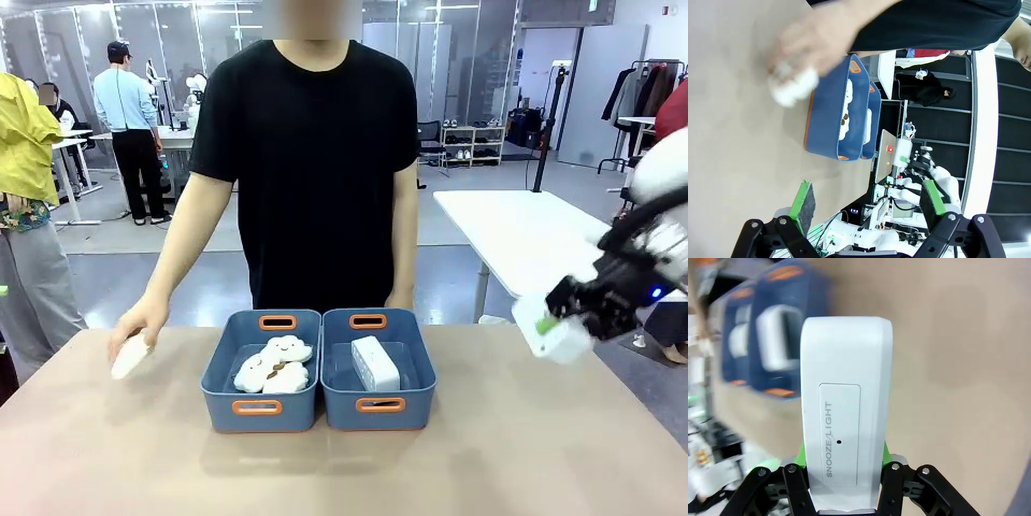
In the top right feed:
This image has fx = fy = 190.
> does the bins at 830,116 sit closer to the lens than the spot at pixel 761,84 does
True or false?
false
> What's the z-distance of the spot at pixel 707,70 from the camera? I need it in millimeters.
202 millimeters
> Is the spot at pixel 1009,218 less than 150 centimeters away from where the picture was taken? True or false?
false
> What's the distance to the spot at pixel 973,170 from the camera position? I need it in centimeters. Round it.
366 centimeters
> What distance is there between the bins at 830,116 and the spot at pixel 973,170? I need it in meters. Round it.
4.19 meters
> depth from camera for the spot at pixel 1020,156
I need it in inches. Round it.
128 inches
